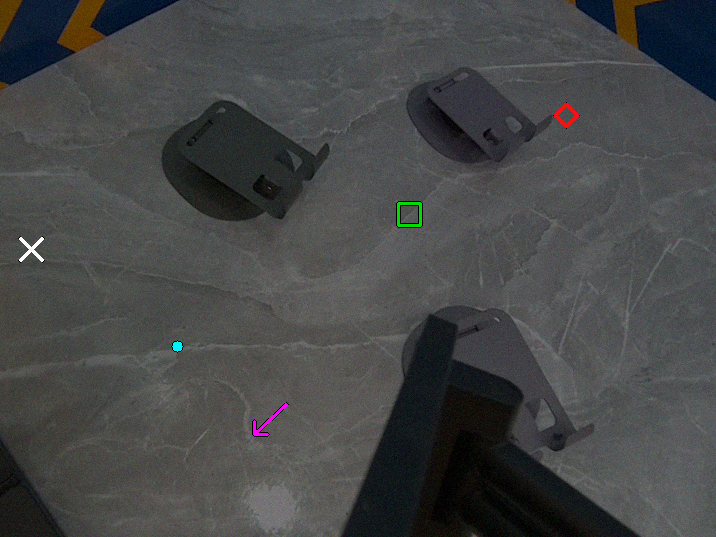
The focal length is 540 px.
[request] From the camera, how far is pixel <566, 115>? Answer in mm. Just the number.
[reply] 483
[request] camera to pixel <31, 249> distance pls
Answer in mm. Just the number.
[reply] 283
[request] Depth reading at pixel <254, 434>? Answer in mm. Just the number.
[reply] 267
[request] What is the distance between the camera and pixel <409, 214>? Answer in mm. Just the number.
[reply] 375
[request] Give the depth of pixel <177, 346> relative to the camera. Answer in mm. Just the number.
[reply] 279
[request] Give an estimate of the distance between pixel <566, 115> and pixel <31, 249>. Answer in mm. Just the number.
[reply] 422
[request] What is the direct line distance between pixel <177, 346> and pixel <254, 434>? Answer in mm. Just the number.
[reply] 61
